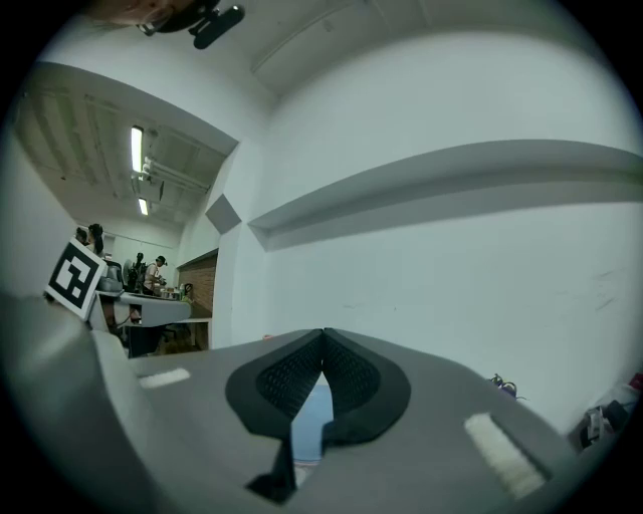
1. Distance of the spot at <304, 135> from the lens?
68.3cm.
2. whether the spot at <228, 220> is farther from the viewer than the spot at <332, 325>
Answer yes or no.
Yes.
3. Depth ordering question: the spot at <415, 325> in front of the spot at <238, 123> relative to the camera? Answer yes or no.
Yes.
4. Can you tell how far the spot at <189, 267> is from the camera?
259.1cm.
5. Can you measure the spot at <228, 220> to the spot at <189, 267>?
291.4cm.
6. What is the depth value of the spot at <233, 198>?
77.1cm.
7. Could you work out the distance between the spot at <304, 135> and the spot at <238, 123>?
69.0cm.
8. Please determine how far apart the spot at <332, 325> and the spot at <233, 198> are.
85.0cm.
